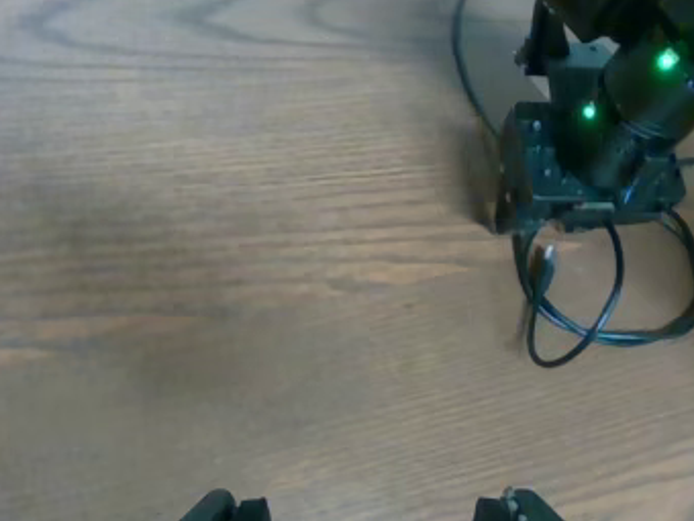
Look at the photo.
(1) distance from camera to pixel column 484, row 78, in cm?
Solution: I'd say 55.7 cm.
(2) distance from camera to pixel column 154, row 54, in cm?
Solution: I'd say 49.6 cm.
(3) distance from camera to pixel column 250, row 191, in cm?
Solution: I'd say 45.6 cm.
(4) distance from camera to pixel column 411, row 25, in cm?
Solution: I'd say 56.9 cm.
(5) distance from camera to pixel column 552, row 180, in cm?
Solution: I'd say 37.5 cm.
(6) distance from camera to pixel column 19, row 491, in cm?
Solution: I'd say 33.9 cm.
